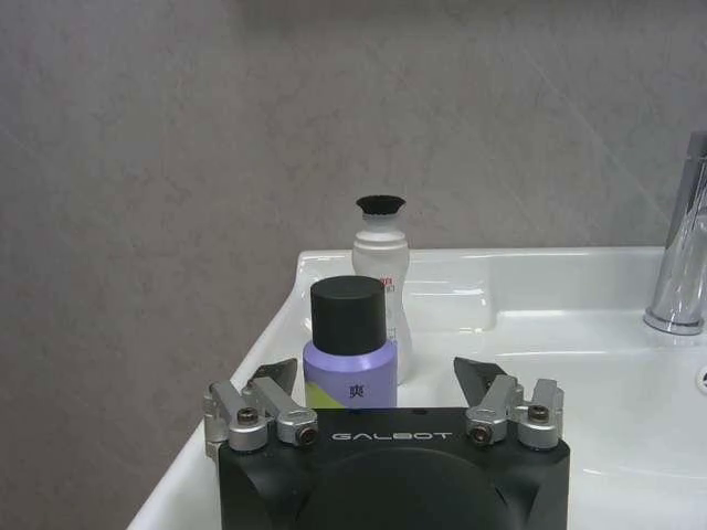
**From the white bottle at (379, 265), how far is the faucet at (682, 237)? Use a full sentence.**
A string stretched from the white bottle at (379, 265) to the faucet at (682, 237) would measure 12.0 in.

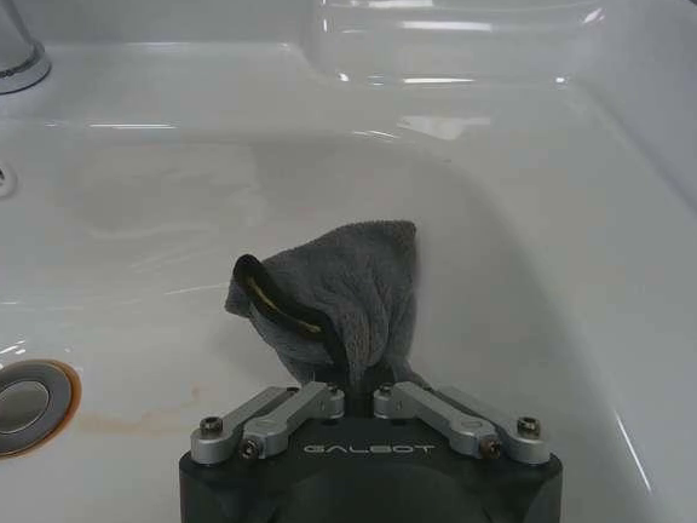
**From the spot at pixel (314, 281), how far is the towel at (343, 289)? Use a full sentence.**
A string stretched from the spot at pixel (314, 281) to the towel at (343, 289) would measure 0.5 in.

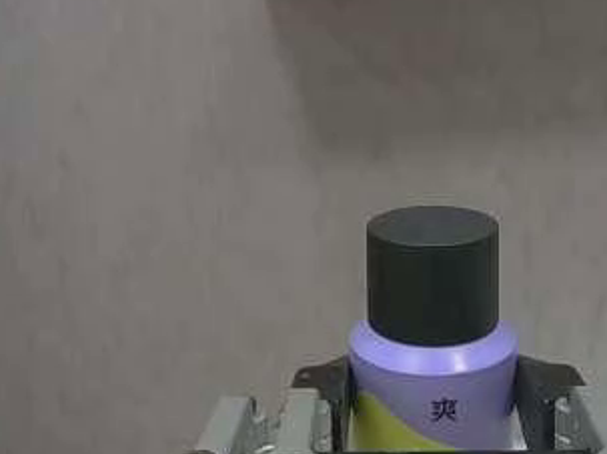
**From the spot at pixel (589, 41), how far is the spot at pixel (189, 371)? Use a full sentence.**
A string stretched from the spot at pixel (589, 41) to the spot at pixel (189, 371) would measure 15.6 in.

